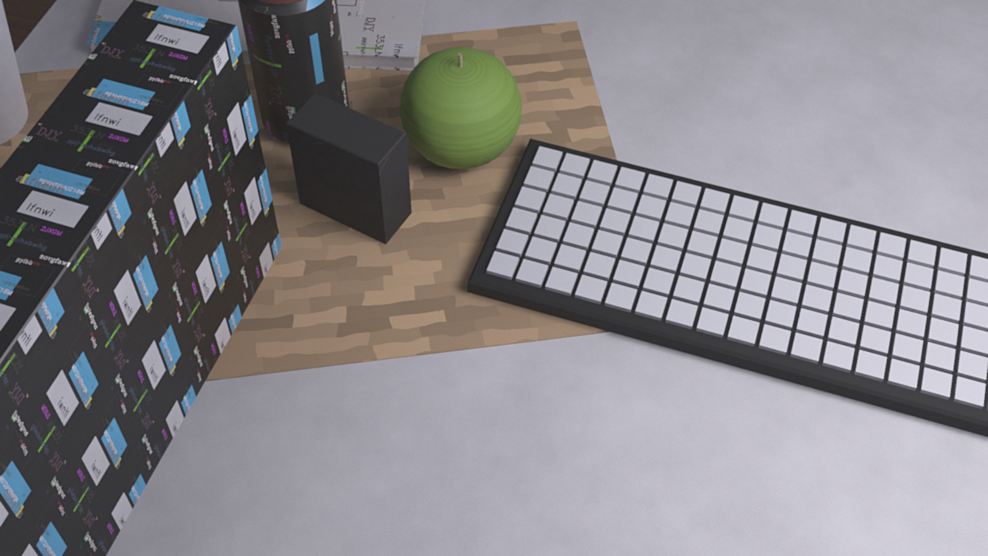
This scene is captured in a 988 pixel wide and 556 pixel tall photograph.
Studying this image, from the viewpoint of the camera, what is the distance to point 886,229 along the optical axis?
77.3 centimetres

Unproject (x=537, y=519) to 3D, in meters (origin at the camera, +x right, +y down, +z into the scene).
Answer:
(0.024, 0.133, 0.664)

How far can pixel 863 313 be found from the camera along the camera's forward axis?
28.86 inches

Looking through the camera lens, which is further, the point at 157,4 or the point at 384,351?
the point at 157,4

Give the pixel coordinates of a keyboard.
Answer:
(744, 282)

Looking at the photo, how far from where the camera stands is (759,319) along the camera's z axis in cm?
72.7

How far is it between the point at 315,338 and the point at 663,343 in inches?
8.34

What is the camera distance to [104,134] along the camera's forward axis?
57.8 centimetres

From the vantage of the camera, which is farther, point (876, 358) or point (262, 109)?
point (262, 109)

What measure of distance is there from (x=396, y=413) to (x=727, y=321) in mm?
207

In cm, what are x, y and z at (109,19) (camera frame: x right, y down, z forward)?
(-28.3, -19.0, 88.5)

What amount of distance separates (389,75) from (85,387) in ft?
1.237

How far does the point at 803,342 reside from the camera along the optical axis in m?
0.716

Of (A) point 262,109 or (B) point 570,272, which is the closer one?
(B) point 570,272

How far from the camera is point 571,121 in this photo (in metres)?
0.847

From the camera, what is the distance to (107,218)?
1.813 feet

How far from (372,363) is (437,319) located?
0.050 metres

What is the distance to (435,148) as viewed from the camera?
2.552 ft
